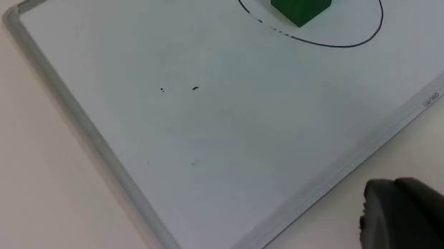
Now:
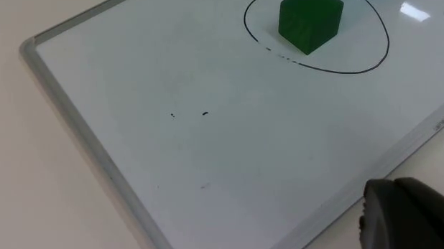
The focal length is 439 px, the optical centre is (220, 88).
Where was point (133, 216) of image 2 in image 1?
[124, 192]
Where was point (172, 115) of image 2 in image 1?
[162, 89]
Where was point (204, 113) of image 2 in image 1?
[194, 88]
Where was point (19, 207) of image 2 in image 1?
[9, 182]
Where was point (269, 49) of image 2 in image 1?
[260, 21]
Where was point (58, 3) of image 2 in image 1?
out of view
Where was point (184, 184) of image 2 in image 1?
[174, 160]
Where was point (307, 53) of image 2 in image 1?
[299, 25]
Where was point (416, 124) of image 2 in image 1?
[406, 100]
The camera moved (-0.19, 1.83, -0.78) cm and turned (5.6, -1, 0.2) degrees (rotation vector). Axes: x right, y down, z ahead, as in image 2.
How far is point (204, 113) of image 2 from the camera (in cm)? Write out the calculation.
In image 1: (194, 88)
Lens distortion: small
With the camera's turn undone = (194, 88) rotated by (-5.6, 1, -0.2) degrees = (202, 131)
Shift in y = 131 − 113 = 18 px
Pixels from centre = 131 − 88 = 43 px
Depth = (focal length × move down − pixels from centre × move ahead) ÷ shift = (439 × 1.83 − 43 × (-0.78)) ÷ 18 = (803.37 − (-33.54)) ÷ 18 = 836.91 ÷ 18 = 46.5 cm
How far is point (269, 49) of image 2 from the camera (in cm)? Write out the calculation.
In image 1: (260, 21)
Lens distortion: small
With the camera's turn undone = (260, 21) rotated by (-5.6, 1, -0.2) degrees = (267, 64)
Shift in y = 64 − 49 = 15 px
Pixels from centre = 64 − 88 = -24 px
Depth = (focal length × move down − pixels from centre × move ahead) ÷ shift = (439 × 1.83 − (-24) × (-0.78)) ÷ 15 = (803.37 − 18.72) ÷ 15 = 784.65 ÷ 15 = 52.3 cm
